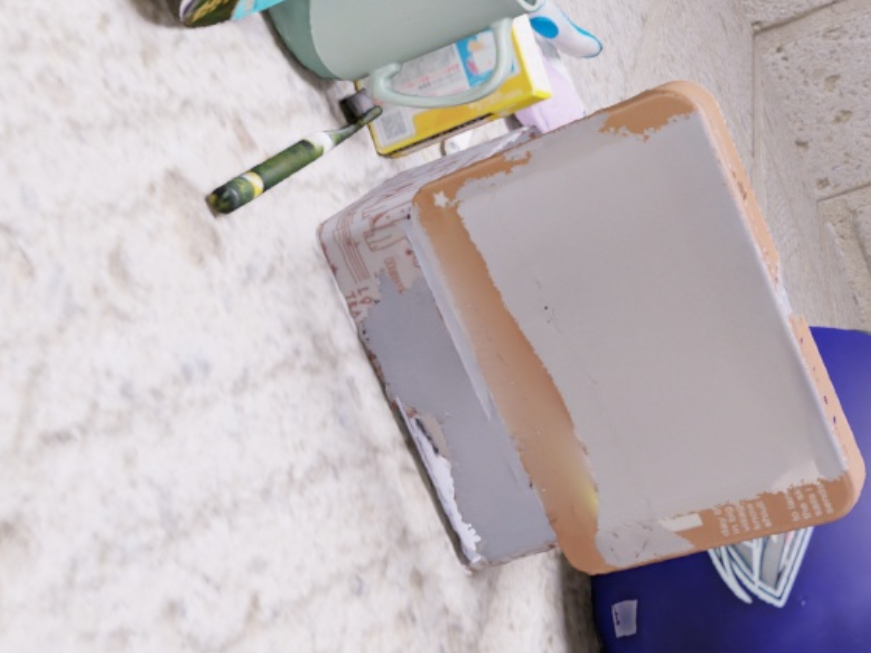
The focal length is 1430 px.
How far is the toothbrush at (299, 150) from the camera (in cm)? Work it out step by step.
Edges: (211, 213), (371, 99)
Actual size across the view ≈ 8.3 cm
Size in the image = √((371 − 211)² + (213 − 99)²) = 196 px
Depth = focal length × actual size / size in the image = 1430 × 8.3 / 196 = 60.6 cm
